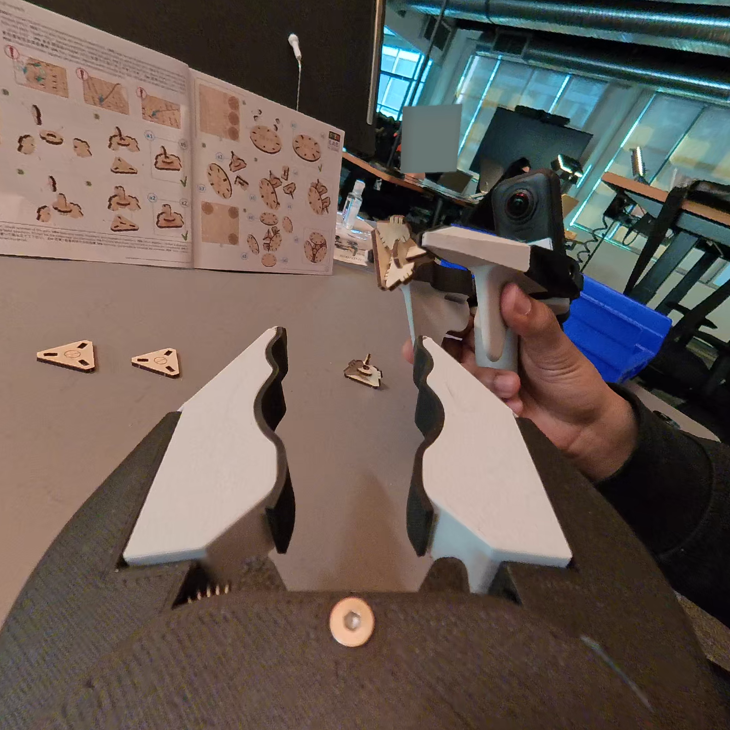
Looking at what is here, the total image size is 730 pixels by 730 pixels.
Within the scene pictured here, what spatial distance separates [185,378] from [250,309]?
121 mm

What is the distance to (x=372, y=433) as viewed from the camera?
0.865ft

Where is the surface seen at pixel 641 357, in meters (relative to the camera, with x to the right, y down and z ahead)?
(0.379, -0.011, 0.521)

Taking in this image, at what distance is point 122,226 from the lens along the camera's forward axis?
0.319 m

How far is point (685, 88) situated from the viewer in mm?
4525

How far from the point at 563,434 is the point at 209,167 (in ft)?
1.237

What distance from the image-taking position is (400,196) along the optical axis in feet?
8.610

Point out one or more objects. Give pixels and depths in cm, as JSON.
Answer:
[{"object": "grey table", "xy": [114, 415], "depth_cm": 19.7}, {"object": "open instruction booklet", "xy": [131, 156], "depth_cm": 31.0}, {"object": "wooden assembly", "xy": [394, 256], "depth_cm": 17.0}]

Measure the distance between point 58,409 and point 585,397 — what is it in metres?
0.295

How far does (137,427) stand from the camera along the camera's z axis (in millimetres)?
196

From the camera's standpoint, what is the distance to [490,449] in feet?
0.272

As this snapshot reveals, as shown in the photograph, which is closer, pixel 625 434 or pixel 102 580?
pixel 102 580

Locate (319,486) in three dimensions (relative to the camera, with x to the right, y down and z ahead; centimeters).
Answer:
(-2.7, 6.9, 20.9)

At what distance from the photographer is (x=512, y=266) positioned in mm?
179

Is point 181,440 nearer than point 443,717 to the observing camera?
No

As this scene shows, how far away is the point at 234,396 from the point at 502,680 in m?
0.079

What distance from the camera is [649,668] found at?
1.96 inches

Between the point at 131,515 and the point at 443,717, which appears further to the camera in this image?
the point at 131,515
